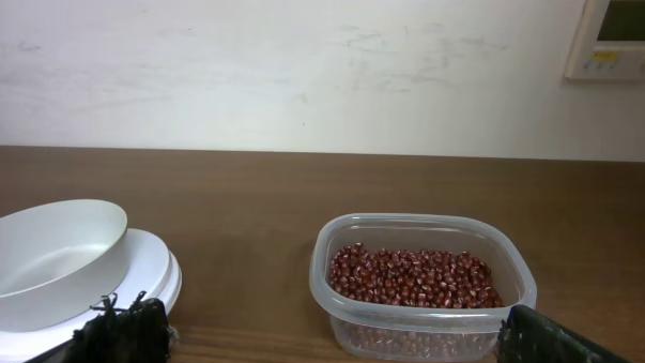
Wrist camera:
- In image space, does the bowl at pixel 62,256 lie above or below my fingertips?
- Above.
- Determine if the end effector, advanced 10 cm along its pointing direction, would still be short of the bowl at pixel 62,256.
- Yes.
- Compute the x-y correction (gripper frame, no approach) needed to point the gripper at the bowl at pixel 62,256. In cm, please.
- Left: 24.8 cm / down: 10.8 cm.
